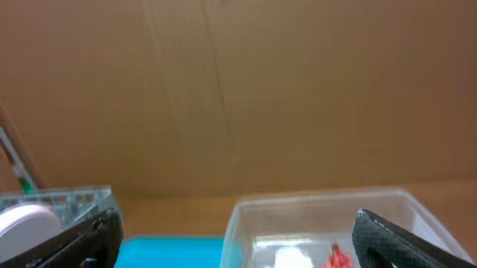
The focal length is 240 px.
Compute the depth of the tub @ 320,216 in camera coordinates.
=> about 472 millimeters
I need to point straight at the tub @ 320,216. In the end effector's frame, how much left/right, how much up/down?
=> right: 163 millimeters, down: 273 millimeters
